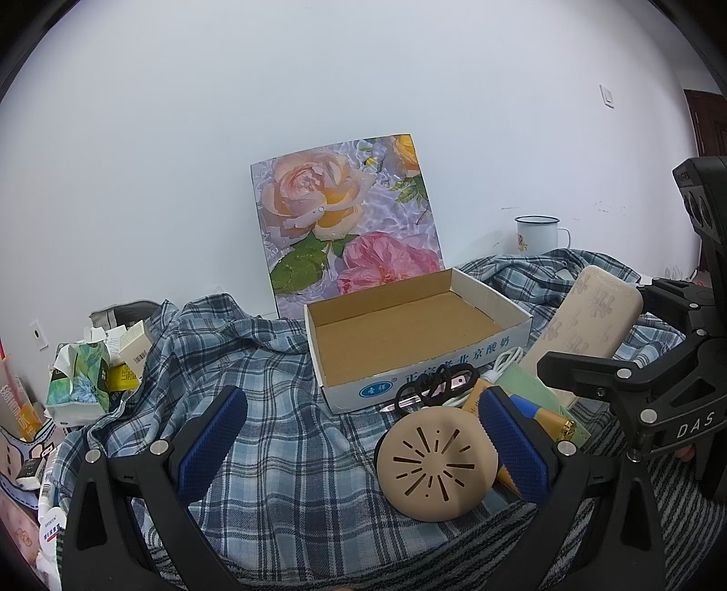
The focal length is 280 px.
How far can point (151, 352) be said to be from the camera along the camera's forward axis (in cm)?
31.7

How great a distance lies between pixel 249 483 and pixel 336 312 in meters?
0.27

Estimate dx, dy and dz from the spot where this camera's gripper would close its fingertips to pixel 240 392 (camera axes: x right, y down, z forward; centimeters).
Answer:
(-4.9, -0.1, -3.0)

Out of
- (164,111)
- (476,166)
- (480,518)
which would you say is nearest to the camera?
(480,518)

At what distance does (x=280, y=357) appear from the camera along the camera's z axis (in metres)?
0.36

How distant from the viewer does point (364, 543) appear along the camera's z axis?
0.432 feet

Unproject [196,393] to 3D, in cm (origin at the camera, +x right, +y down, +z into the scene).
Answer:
(-21.0, 10.8, 29.4)

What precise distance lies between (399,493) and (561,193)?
844 mm

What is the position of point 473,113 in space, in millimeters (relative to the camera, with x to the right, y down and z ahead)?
(253, -445, 493)

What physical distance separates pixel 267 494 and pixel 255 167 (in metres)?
0.49

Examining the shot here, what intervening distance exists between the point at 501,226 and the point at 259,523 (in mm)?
710

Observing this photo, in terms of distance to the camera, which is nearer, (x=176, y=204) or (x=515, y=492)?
(x=515, y=492)

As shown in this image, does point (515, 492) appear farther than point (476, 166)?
No

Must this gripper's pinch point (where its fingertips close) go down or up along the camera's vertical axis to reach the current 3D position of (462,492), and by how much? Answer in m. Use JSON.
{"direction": "down", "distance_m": 0.078}

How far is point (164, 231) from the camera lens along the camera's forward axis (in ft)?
1.46

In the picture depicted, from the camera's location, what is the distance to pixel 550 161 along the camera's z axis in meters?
0.57

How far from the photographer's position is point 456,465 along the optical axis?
0.15m

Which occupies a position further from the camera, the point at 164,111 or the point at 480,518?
the point at 164,111

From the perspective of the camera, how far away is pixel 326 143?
1.520 feet

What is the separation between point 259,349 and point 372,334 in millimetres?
160

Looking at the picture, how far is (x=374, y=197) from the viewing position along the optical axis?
1.492ft

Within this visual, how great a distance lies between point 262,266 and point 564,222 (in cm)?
81.8

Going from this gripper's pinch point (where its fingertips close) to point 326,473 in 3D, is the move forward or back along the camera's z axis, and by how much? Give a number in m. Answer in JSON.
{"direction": "forward", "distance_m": 0.061}

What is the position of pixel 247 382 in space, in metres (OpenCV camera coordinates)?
(-0.141, 0.091, 0.310)

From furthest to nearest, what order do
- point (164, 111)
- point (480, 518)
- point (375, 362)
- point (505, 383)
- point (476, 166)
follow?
1. point (476, 166)
2. point (164, 111)
3. point (375, 362)
4. point (505, 383)
5. point (480, 518)

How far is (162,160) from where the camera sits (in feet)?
1.29

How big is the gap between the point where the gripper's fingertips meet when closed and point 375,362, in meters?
0.19
